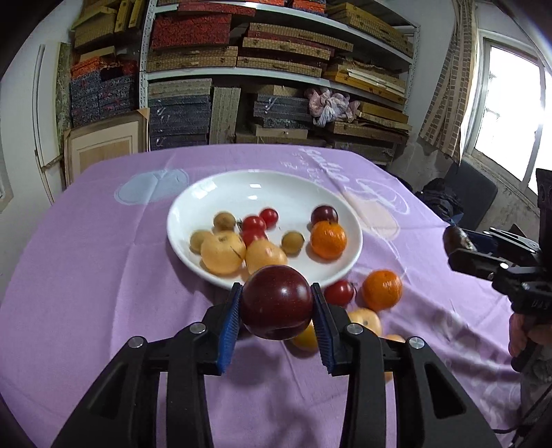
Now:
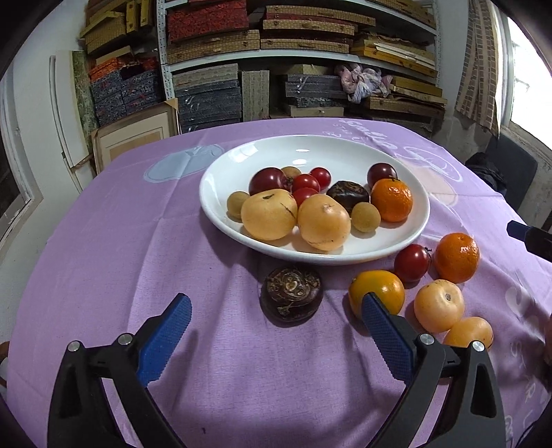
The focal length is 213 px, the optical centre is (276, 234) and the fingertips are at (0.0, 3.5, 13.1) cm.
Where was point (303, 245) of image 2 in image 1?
[249, 278]
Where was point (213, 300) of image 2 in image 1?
[179, 320]
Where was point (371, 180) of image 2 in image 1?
[313, 220]
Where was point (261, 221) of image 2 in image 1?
[216, 258]
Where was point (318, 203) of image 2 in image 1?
[262, 247]
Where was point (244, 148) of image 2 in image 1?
[205, 184]
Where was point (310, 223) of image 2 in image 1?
[254, 263]
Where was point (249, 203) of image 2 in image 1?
[207, 242]
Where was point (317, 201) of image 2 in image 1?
[261, 245]
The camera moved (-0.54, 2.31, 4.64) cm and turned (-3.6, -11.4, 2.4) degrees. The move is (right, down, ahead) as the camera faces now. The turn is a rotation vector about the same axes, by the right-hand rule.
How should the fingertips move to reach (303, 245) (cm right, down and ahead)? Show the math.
Same point in image 1: (249, 278)
Lens distortion: too large to triangulate
Depth: about 18.0 cm
Right of the camera = (x - centre x) * depth / focal length = (303 - 276) * 18.0 / 213 = 2.3 cm
Down from the camera = (y - centre y) * depth / focal length = (245 - 234) * 18.0 / 213 = 0.9 cm
From the fingertips = (right, down, depth) - fingertips = (2.3, 0.9, 18.0) - (0.0, 3.5, 13.1) = (2.3, -2.6, 4.9) cm
If I closed now, would that point be between the fingertips? no
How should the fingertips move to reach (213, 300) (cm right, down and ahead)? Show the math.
Same point in image 1: (179, 320)
Lens distortion: too large to triangulate
Depth: about 15.4 cm
Right of the camera: about -4.9 cm
Down from the camera: about 5.2 cm
From the fingertips = (right, down, depth) - fingertips = (-4.9, 5.2, 15.4) - (0.0, 3.5, 13.1) = (-4.9, 1.7, 2.3) cm
If I closed now, would that point be between the fingertips? no
